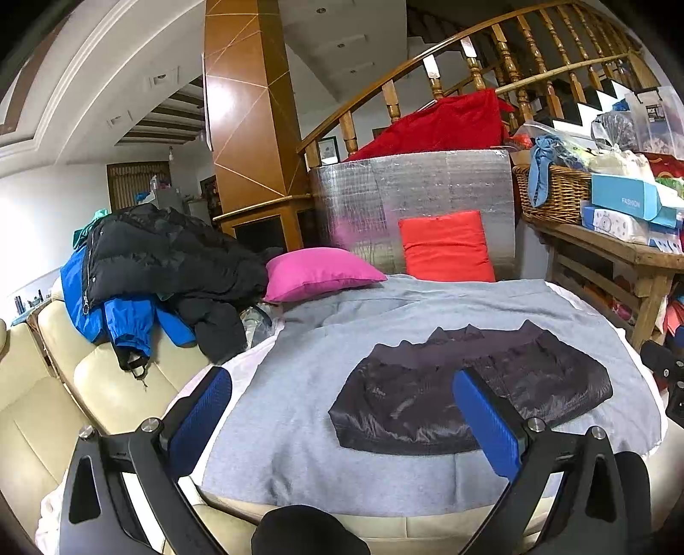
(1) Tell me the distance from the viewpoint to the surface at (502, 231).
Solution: 110.7 cm
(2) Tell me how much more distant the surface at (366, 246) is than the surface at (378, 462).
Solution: 98.3 cm
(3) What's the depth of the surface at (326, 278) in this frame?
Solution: 84.9 cm
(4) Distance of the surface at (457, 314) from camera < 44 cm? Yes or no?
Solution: no
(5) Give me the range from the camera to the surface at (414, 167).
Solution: 112.4 cm
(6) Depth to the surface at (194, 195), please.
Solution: 459.5 cm
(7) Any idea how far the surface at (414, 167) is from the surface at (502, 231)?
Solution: 53.7 cm
